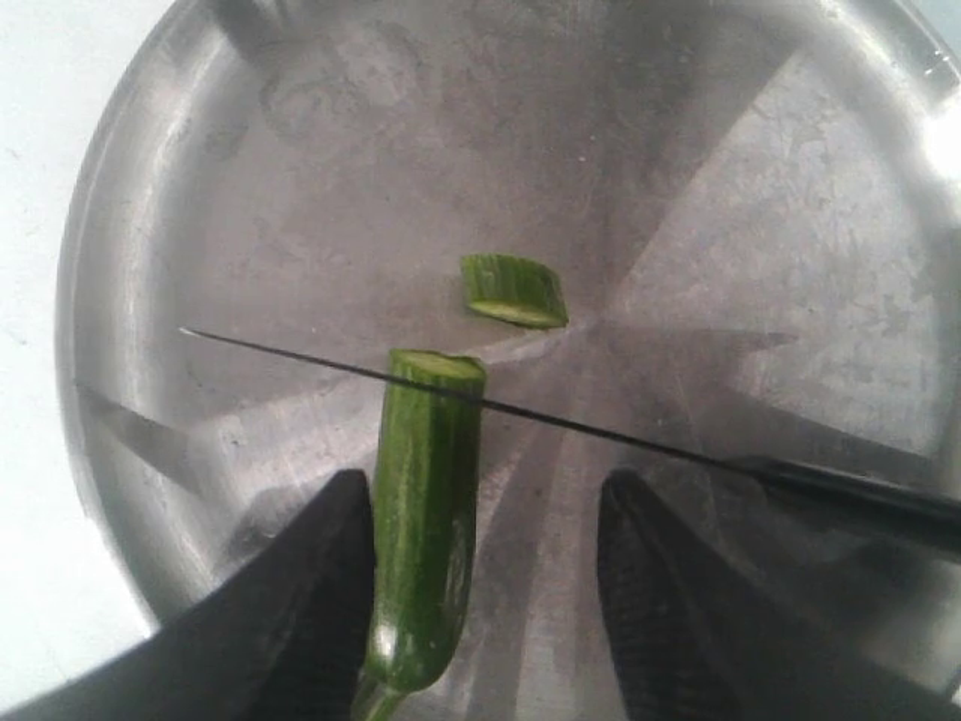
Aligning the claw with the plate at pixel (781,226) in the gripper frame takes 0.087 m to the right and 0.023 m up.
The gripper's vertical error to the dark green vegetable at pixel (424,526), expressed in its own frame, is 0.031 m down.
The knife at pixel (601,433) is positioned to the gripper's right.
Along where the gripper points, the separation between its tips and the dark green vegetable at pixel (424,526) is 0.042 m.
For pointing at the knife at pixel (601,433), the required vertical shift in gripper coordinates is down.
